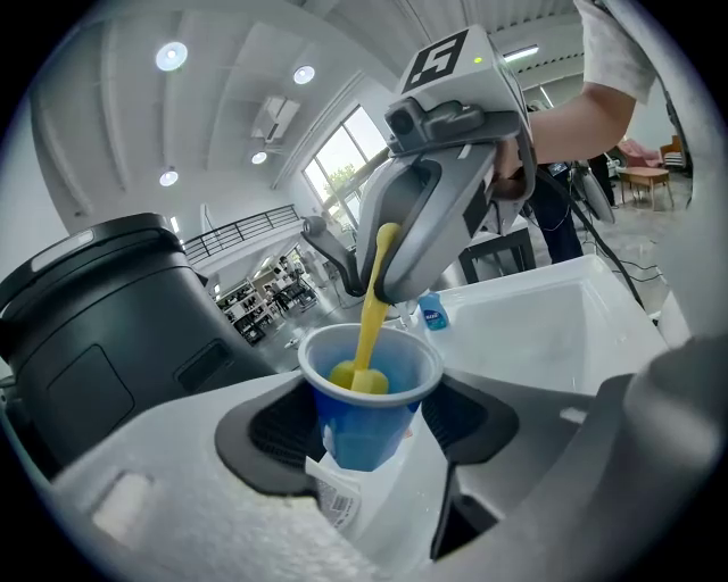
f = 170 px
Tell me the distance from the viewpoint to the spot at pixel (x=337, y=186). Use millimeters. No need to be exact. Digits only.
5153
Camera distance of the yellow brush @ (x=372, y=323)? Use millimeters. No need to be exact. Digits only.
97
Is the spot at pixel (x=247, y=247) at a shallower depth than the blue cup @ (x=367, y=418)? Reply YES or NO.
NO
How much is the distance from the yellow brush @ (x=372, y=323) to the blue cup @ (x=367, y=418)? Use millimeters. No need to be exact. Digits only.
50
How far away does the spot at pixel (x=238, y=158) sit from the point where this was shot? Use millimeters. No need to be exact. Digits only.
3835
Depth estimate for the spot at pixel (x=265, y=183), please. Use millimeters. No need to be exact. Digits only.
4953
Which lies at the greater depth: the spot at pixel (x=445, y=374) or the spot at pixel (x=375, y=349)?
spot at pixel (x=375, y=349)
Could you estimate how far the spot at pixel (x=493, y=326) is from the camera? Use millimeters. No need to be exact. Digits only.
297
